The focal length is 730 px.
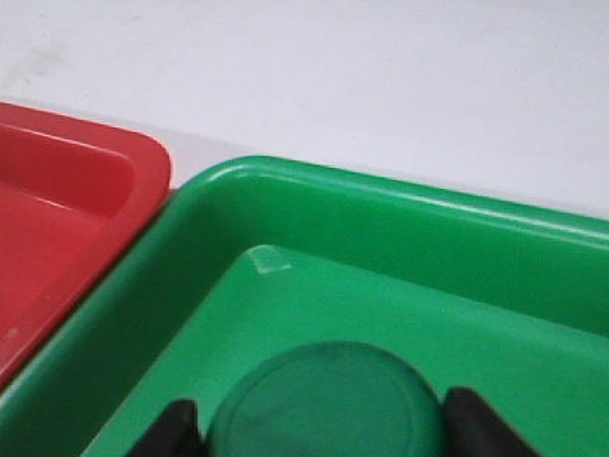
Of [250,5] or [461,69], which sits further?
[250,5]

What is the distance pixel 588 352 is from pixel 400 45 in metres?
0.18

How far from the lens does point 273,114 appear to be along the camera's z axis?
12.56 inches

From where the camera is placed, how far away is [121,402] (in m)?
0.23

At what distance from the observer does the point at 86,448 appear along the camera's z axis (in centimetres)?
22.3

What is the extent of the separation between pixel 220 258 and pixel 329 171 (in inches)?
1.99

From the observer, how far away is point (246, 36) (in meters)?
0.37

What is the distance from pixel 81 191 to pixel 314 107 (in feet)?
0.34

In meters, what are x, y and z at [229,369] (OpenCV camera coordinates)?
(-0.023, 0.044, 0.228)

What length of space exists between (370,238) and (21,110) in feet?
0.58

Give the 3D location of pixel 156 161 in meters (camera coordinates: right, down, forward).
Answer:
(-0.053, -0.024, 0.265)

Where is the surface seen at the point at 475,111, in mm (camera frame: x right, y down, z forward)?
(64, -44, 278)

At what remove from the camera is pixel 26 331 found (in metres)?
0.22

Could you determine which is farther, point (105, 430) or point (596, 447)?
point (105, 430)

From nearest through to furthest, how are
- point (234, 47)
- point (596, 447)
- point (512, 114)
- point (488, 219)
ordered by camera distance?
point (596, 447), point (488, 219), point (512, 114), point (234, 47)

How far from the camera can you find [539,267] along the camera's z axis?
0.652 ft

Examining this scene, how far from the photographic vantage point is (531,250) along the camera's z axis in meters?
0.20

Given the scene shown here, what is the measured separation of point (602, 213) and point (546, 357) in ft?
0.18

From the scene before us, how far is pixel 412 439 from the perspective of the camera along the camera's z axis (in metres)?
0.10

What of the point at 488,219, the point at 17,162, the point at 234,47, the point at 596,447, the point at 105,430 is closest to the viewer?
the point at 596,447

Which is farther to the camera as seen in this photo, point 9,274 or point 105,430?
point 9,274

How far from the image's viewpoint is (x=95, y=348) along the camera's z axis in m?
0.23

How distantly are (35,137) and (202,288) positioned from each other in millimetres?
110
